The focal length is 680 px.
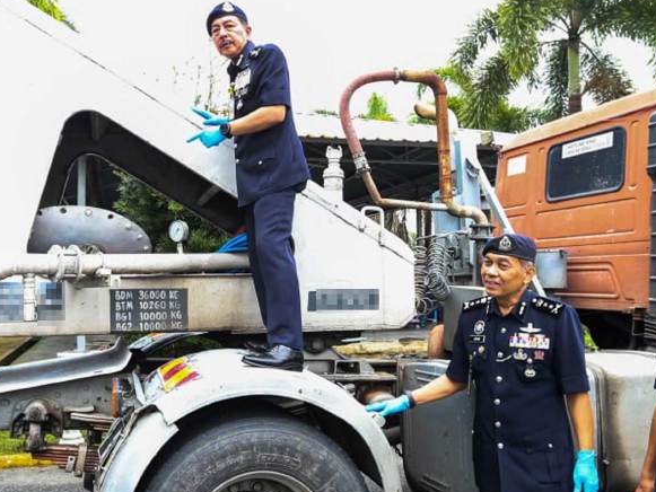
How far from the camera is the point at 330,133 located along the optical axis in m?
10.3

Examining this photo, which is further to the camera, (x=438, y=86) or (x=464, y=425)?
(x=438, y=86)

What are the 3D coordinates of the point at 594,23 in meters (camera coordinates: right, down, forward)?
(5.70, -4.83, 15.79)

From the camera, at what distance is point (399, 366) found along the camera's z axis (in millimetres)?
3375

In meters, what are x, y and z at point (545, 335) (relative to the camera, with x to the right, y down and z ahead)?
(0.78, 0.33, 2.58)

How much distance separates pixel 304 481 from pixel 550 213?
2.81 m

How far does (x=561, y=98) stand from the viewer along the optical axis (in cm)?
1684

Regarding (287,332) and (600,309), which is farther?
(600,309)

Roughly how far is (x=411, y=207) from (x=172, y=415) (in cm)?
212

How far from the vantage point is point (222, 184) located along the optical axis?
2.93m

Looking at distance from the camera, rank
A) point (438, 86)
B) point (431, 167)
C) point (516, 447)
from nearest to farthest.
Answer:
point (516, 447)
point (438, 86)
point (431, 167)

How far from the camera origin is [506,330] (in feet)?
8.73

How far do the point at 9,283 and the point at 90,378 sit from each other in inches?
25.6

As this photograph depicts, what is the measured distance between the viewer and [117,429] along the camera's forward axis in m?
2.78

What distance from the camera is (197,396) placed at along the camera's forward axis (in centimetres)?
248

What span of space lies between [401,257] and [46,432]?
1.82 metres

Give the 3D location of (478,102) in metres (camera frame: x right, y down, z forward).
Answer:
(3.36, -3.27, 16.20)

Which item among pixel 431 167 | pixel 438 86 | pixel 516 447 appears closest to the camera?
pixel 516 447

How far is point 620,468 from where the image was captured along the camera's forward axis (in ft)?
10.7

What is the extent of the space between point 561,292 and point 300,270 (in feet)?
7.04

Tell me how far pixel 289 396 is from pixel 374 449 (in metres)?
0.43

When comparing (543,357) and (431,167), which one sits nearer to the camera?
(543,357)

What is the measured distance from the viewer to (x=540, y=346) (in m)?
2.57
